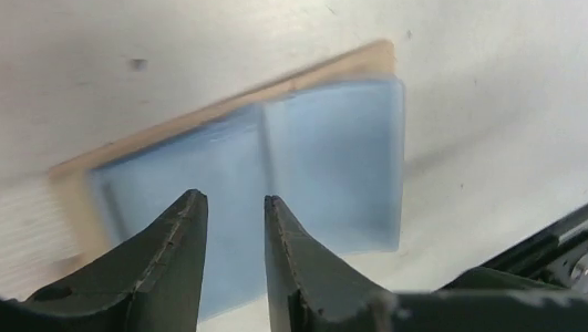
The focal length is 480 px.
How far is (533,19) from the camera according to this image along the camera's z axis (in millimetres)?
283

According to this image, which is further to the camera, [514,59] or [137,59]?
[514,59]

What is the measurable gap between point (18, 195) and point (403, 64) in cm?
18.0

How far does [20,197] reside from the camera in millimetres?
159

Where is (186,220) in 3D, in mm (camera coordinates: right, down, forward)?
(-26, 13, 115)

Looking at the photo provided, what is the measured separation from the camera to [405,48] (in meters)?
0.234

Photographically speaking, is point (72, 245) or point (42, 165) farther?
point (72, 245)

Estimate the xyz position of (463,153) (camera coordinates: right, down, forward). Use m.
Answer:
(0.104, -0.008, 0.306)

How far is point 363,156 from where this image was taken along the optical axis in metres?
0.252

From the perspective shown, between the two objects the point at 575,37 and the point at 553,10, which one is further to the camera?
the point at 575,37

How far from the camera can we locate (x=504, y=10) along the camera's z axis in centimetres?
26.5

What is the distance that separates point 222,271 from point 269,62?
0.103 meters

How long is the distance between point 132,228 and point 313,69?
102mm

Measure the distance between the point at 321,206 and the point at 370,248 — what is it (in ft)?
0.195

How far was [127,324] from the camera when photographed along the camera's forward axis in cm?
6.3

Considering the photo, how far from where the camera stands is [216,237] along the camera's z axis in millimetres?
218

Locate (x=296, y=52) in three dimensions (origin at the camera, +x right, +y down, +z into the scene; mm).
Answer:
(1, -47, 199)

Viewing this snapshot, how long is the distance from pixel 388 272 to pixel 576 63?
188 millimetres

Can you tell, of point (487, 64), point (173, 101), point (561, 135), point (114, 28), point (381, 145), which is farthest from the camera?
point (561, 135)

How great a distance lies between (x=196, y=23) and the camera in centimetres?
16.7

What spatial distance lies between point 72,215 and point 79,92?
0.049 m

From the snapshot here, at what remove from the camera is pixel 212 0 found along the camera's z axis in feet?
0.546

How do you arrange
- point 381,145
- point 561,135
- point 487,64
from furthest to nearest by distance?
point 561,135
point 487,64
point 381,145
